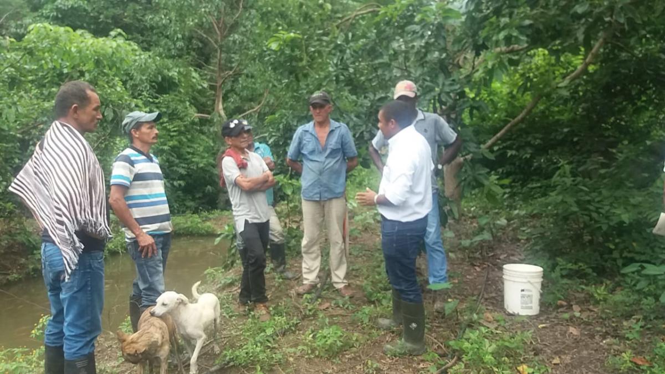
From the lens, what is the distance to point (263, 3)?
9.45 m

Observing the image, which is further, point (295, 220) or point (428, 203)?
point (295, 220)

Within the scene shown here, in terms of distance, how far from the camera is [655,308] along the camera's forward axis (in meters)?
4.18

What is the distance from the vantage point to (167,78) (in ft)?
43.4

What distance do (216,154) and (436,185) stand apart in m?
10.5

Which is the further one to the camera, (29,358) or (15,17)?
(15,17)

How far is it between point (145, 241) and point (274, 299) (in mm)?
1840

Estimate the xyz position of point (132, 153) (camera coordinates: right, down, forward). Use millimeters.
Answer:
(-1313, -222, 3426)

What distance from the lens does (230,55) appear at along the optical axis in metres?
13.8

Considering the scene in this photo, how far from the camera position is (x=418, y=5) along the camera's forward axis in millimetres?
4727

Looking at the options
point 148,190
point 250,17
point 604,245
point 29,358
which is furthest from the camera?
point 250,17

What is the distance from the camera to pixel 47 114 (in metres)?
7.72

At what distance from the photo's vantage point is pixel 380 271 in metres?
5.36

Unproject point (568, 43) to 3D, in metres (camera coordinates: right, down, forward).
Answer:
(2.14, -1.30, 4.72)

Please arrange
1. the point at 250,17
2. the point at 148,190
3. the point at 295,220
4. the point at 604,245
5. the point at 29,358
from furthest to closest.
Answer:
the point at 250,17, the point at 295,220, the point at 604,245, the point at 29,358, the point at 148,190

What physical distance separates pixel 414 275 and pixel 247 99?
11.1m

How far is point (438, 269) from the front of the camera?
14.3 ft

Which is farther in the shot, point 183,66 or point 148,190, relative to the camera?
point 183,66

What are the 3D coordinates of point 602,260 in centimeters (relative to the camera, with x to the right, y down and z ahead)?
(273, 75, 528)

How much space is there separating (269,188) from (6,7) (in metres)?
11.3

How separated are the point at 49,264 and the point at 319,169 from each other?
2347 millimetres

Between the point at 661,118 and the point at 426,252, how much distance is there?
5327mm

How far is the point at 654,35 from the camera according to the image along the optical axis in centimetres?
618
